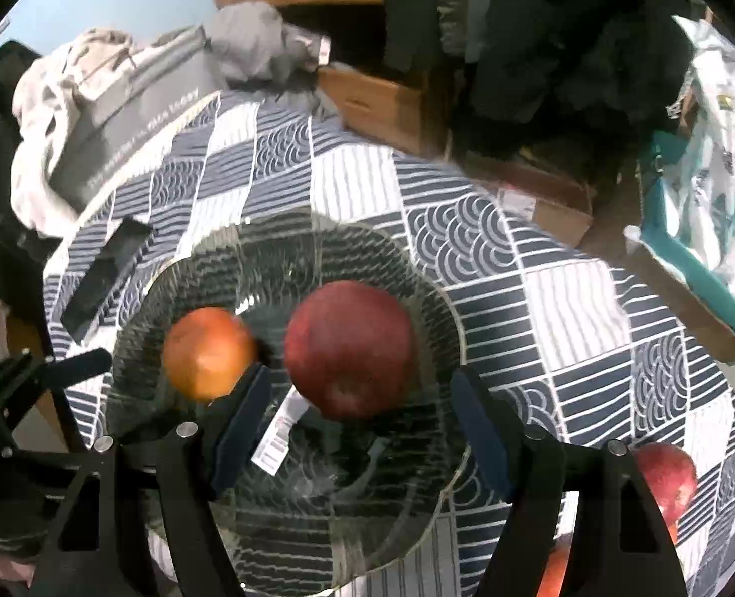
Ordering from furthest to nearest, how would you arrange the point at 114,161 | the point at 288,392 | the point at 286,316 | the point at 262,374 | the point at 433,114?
the point at 433,114 → the point at 114,161 → the point at 286,316 → the point at 288,392 → the point at 262,374

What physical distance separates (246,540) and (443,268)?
9.39 inches

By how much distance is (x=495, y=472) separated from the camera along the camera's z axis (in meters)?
0.067

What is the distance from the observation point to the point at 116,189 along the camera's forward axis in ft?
0.991

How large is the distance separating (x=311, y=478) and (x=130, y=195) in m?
0.391

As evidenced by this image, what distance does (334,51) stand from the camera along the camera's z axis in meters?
0.657

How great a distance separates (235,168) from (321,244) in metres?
0.158

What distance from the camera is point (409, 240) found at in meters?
0.228

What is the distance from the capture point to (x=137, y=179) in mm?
306

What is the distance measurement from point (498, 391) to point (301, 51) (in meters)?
0.769

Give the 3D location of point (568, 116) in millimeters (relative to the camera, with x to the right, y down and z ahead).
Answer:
(321, -284, 348)

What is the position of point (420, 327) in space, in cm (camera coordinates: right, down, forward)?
(3.5, 2.0, 20.4)

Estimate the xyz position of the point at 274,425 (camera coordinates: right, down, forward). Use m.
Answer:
(-0.063, 0.087, 0.191)

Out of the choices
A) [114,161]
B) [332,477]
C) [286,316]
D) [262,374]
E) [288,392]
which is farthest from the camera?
[114,161]

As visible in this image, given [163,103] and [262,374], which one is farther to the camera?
[163,103]

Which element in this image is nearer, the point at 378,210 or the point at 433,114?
the point at 378,210

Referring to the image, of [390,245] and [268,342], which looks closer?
[390,245]

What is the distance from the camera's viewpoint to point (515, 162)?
22.42 inches

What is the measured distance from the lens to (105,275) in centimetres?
25.4

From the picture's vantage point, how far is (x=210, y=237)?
0.225 meters

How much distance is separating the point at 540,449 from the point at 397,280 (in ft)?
0.501

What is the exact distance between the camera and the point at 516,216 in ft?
0.677

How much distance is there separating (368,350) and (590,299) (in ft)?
0.521
